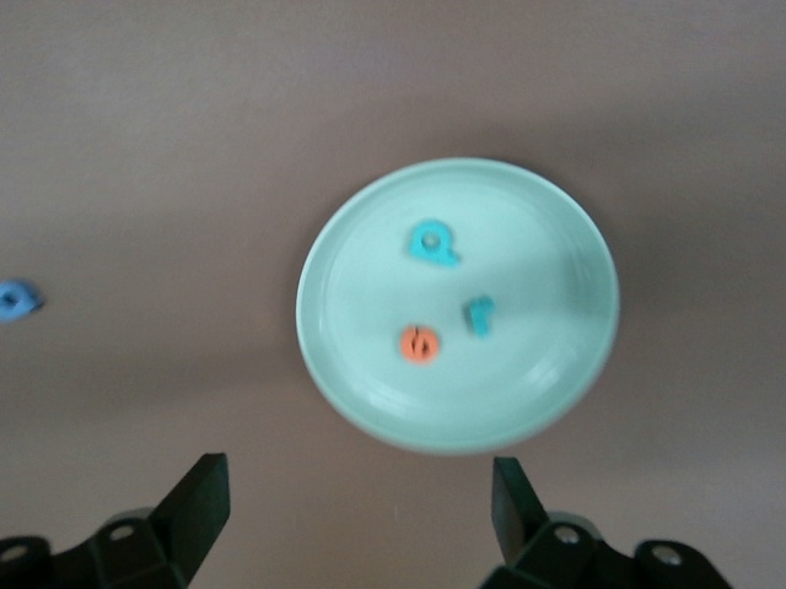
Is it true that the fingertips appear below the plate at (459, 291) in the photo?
yes
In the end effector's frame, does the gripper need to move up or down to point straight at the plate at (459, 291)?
up
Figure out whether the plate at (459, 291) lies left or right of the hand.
right
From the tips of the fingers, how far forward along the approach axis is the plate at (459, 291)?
~152 mm
